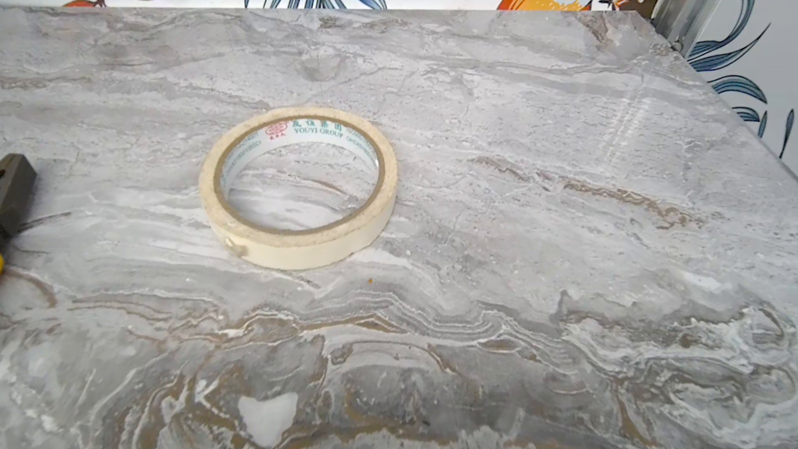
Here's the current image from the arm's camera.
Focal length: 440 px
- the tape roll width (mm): 93
